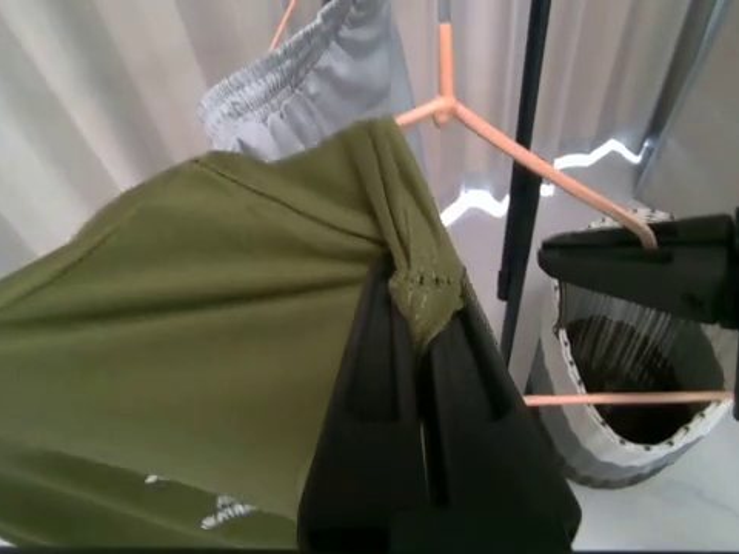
the spot at pixel [31, 230] vs the spot at pixel [482, 63] nearer: the spot at pixel [31, 230]
point-to-point distance the spot at pixel [496, 213]–the spot at pixel [696, 131]: 2.1 feet
depth at the spot at pixel [424, 88]: 4.4 feet
which nearer the spot at pixel [496, 213] or the spot at pixel [675, 503]: the spot at pixel [675, 503]
distance camera to the spot at pixel [559, 77]: 5.0 feet
measured depth of the spot at pixel [696, 131]: 5.1 feet
